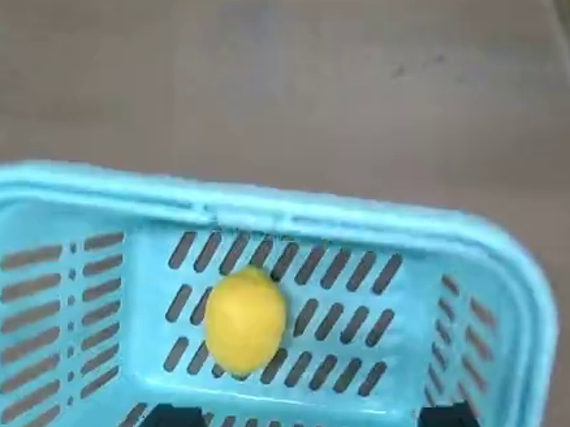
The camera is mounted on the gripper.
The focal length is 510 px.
The yellow fruit at [246, 322] has a width of 0.070 m.
